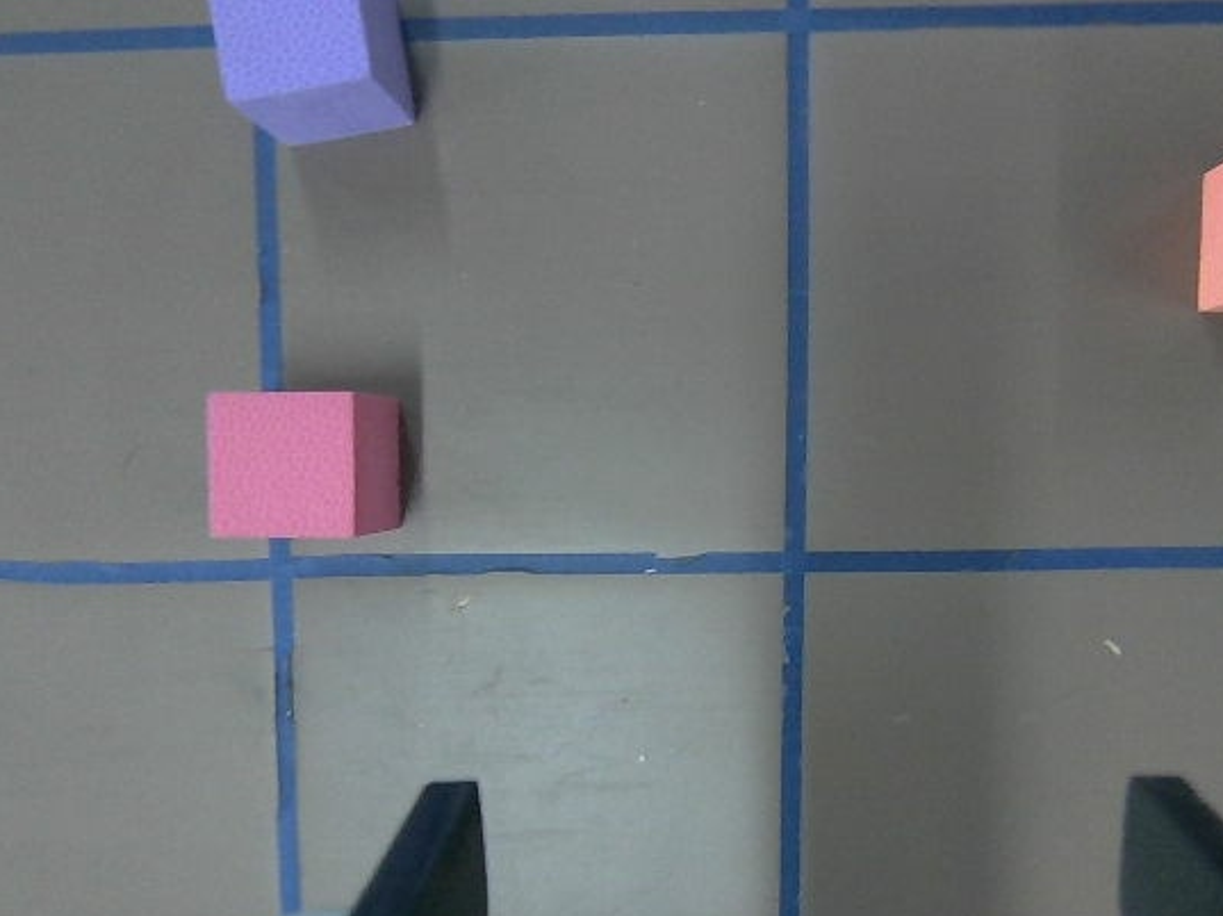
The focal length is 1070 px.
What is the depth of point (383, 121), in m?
0.468
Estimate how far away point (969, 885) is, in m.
0.505
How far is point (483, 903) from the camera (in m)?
0.144
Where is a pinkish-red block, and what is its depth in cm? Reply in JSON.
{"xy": [304, 465], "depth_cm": 43.7}
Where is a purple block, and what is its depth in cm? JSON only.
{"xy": [313, 60], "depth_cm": 41.2}
